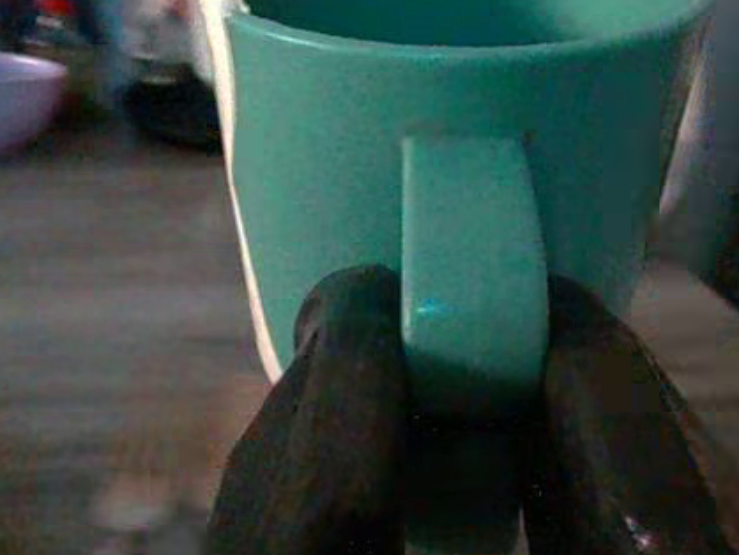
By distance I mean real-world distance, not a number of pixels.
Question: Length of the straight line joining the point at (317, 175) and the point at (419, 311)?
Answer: About 3.3 centimeters.

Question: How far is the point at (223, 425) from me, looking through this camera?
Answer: About 26.8 centimeters.

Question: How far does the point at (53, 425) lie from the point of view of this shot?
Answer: About 25.8 centimeters.

